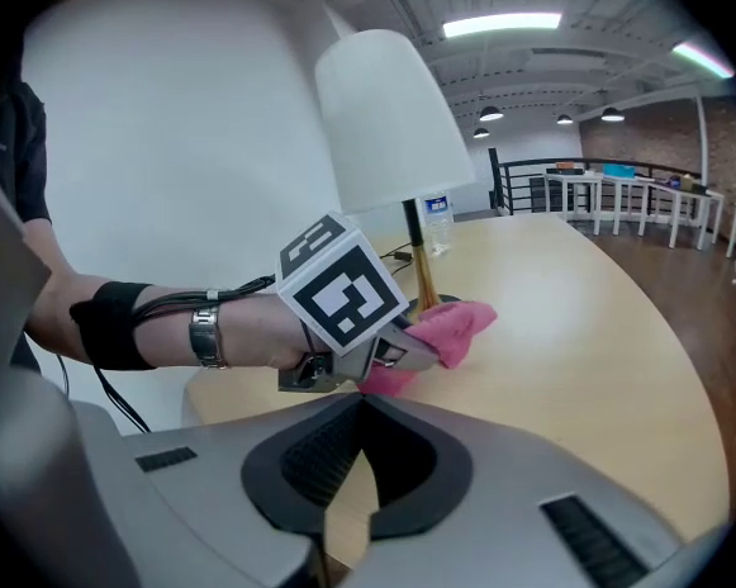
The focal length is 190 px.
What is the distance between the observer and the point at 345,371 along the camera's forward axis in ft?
0.478

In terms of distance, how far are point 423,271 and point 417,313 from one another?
0.075 m

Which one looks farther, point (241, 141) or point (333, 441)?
point (241, 141)

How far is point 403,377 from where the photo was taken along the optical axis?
21.5 centimetres

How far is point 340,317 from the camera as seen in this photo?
4.86 inches

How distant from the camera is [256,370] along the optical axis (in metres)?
0.362

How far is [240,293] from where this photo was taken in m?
0.135

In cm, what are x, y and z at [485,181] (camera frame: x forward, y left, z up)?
(438.4, -326.1, 313.4)

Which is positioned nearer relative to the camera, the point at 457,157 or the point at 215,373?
the point at 457,157

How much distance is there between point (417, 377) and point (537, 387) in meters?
0.152

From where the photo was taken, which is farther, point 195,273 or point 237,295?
point 195,273

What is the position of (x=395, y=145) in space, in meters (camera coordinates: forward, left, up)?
(0.135, -0.023, 0.124)

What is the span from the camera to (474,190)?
4.476 metres

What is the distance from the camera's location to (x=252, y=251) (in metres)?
0.634

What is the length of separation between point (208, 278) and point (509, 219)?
44.38 inches

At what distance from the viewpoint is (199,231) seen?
47.0 centimetres

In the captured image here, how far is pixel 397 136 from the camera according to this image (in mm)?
133

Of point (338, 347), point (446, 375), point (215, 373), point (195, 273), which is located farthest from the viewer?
point (195, 273)

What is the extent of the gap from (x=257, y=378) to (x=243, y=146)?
837 mm

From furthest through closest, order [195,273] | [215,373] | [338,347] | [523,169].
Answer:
1. [523,169]
2. [195,273]
3. [215,373]
4. [338,347]

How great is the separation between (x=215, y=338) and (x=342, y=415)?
115 mm

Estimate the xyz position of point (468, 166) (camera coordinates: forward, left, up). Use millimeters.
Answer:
(152, -96, 123)

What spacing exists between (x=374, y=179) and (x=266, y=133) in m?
0.909
